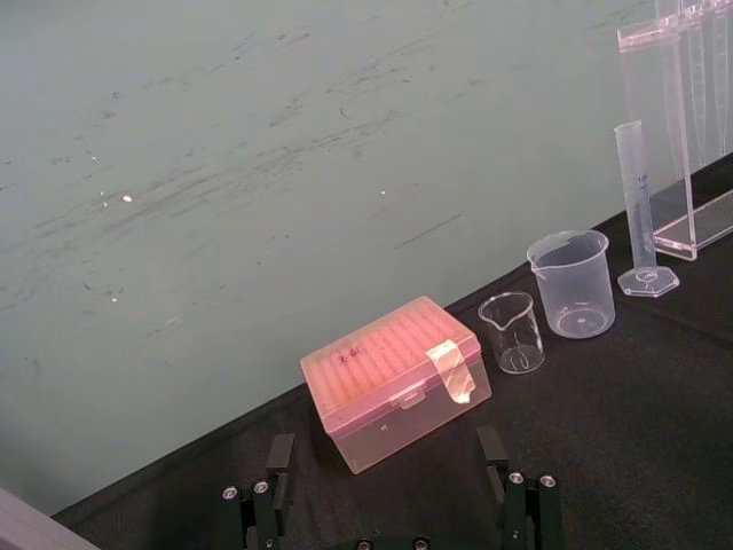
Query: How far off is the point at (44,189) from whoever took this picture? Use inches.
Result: 21.6 inches.
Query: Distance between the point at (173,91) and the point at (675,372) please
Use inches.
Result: Estimated: 23.0 inches.
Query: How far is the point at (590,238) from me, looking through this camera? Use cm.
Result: Around 34.2 centimetres.
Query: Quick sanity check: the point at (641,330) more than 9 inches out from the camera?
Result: yep
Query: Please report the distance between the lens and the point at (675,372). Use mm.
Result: Estimated at 273 millimetres.
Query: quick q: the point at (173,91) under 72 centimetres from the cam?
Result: yep
